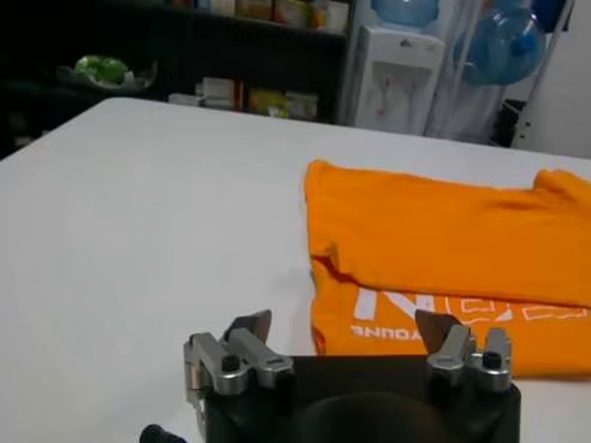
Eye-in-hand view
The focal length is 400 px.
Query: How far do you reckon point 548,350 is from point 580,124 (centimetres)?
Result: 221.0 centimetres
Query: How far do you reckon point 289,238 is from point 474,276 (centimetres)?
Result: 16.3 centimetres
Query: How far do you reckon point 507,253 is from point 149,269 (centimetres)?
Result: 31.5 centimetres
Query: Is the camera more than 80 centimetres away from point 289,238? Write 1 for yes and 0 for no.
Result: 0
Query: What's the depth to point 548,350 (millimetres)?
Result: 256 millimetres
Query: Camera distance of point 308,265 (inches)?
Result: 12.7 inches
